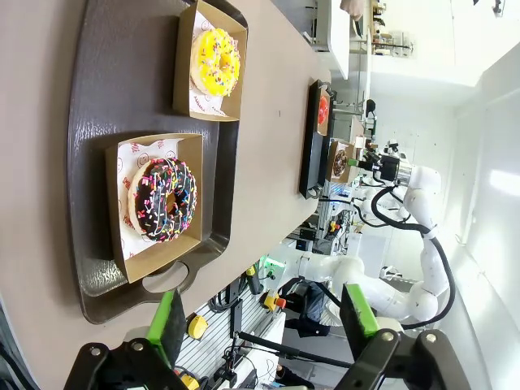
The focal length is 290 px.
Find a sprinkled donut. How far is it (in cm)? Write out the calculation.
Location: (159, 218)
Opposite edges: (162, 158), (162, 240)
Size in the image = 240 - 158 = 82 px
Physical size ≈ 8.8 cm
Distance = focal length * physical size / size in the image = 290 * 8.8 / 82 = 31.1 cm
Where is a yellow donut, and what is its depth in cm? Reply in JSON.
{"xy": [215, 58], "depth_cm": 33.4}
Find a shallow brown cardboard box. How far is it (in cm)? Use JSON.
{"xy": [141, 264], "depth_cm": 31.0}
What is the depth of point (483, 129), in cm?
332.3
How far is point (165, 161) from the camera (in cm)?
29.7
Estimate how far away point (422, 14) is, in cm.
371.4
